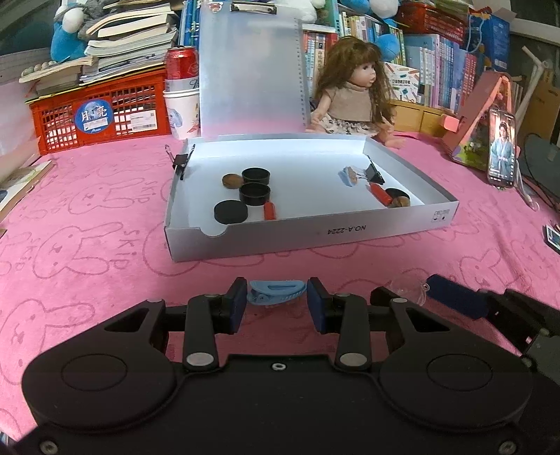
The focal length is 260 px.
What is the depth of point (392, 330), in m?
0.080
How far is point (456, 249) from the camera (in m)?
0.234
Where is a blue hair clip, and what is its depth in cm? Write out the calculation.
Location: (275, 293)
Opposite edges: (276, 281), (276, 305)
Size in pixels = 305 - 281 = 24 px
Actual size ≈ 1.5 cm
Depth = focal length * actual size / size in pixels = 260 * 1.5 / 24 = 16.2 cm
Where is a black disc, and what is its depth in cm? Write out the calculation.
Location: (230, 211)
Opposite edges: (214, 213), (247, 210)
Size in pixels = sqrt((247 - 214)^2 + (213 - 210)^2) = 33 px
Actual size ≈ 3.3 cm
Depth = focal length * actual size / size in pixels = 260 * 3.3 / 33 = 26.0 cm
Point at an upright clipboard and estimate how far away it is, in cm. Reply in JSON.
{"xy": [250, 70], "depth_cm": 46.0}
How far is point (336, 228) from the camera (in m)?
0.216
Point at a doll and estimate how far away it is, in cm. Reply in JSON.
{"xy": [354, 95], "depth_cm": 48.3}
